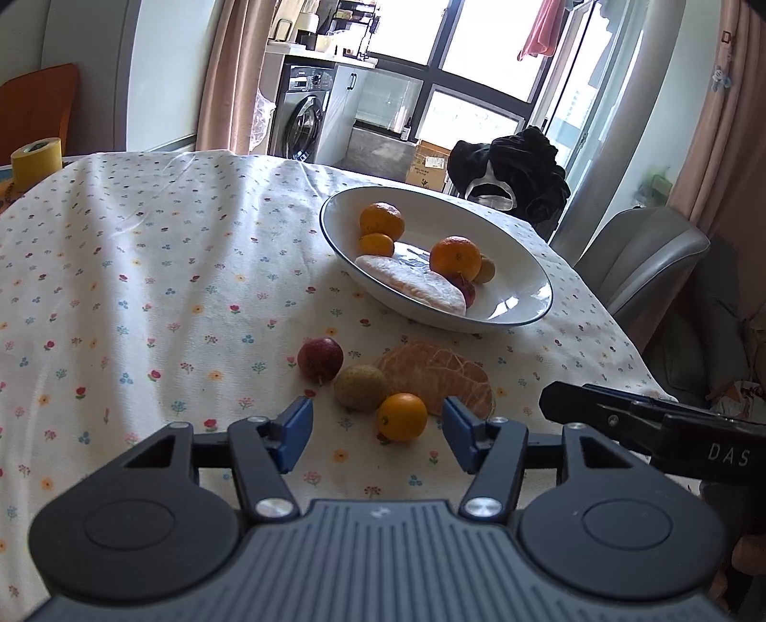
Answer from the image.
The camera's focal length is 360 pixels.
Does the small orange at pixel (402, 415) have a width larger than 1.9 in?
No.
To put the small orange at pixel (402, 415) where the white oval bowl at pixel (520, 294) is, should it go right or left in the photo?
Right.
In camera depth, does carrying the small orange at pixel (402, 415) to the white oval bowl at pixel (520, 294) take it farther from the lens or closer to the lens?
Farther.
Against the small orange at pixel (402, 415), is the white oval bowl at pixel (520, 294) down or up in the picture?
Up.
